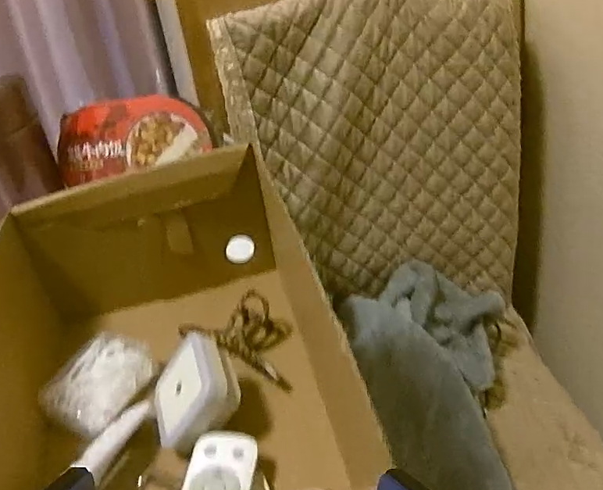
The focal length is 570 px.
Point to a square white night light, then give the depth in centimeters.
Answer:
[195,384], 35.8 centimeters

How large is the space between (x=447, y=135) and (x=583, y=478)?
1.606 ft

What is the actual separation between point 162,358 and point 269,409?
0.362ft

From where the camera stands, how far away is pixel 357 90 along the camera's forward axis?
29.03 inches

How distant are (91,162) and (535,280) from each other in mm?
758

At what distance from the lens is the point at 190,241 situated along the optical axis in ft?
1.62

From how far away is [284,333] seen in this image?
46.5 centimetres

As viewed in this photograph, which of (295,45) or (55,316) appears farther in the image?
(295,45)

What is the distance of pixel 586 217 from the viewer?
80.9cm

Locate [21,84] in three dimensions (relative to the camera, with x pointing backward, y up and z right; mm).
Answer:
(-603, 195, -313)

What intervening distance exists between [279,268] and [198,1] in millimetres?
385

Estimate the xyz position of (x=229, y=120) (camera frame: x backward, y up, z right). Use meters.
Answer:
(-0.731, 0.159, -0.089)

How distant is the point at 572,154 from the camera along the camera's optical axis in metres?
0.80

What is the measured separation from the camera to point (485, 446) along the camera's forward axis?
0.64 meters

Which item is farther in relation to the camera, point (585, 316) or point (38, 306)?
point (585, 316)

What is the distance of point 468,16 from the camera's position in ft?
2.37

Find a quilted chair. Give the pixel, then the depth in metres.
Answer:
[379, 126], 0.767 metres

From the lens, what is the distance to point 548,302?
0.96 m

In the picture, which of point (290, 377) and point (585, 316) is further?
point (585, 316)
